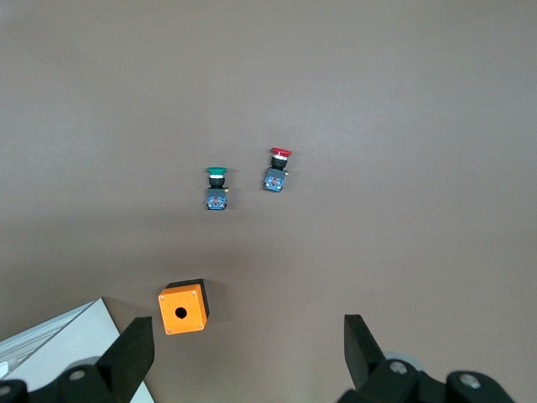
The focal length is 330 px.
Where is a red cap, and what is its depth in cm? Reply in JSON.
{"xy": [278, 151], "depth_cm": 60.3}
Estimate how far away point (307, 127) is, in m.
0.614
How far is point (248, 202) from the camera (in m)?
0.632
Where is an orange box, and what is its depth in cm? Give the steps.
Location: (183, 298)
Edge pixels: (180, 282), (188, 332)
Span in the image = √((188 - 180)² + (332 - 282)²) = 51 px
Real span ≈ 9.4 cm
Distance = focal length · real span / span in the image = 330 · 9.4 / 51 = 60.8 cm
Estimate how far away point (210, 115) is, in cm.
61.1
